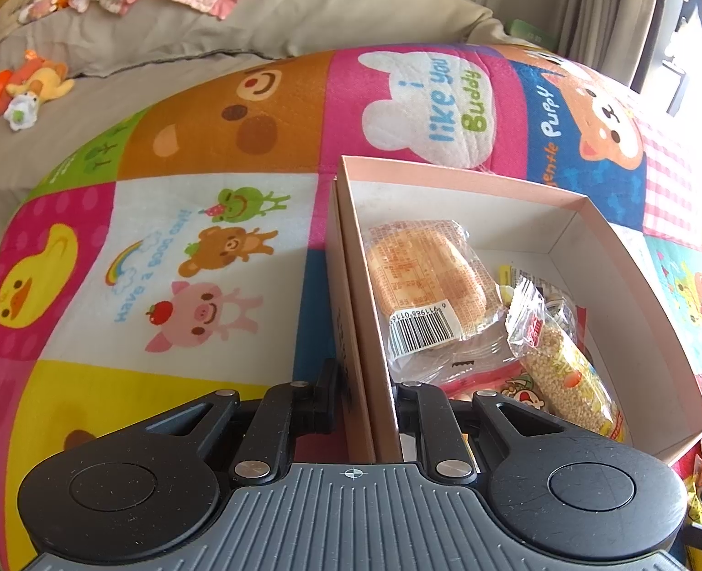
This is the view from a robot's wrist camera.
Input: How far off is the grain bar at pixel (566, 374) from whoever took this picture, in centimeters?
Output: About 14.0 cm from the camera.
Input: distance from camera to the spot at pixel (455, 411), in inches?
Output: Its depth is about 3.5 in.
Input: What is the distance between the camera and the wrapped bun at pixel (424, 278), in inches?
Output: Roughly 6.8 in.
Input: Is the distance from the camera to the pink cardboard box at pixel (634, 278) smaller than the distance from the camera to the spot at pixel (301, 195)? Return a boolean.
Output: true
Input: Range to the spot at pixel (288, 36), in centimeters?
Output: 71.5 cm.
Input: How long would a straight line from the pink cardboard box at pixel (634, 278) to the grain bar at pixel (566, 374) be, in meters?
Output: It's about 0.089 m.
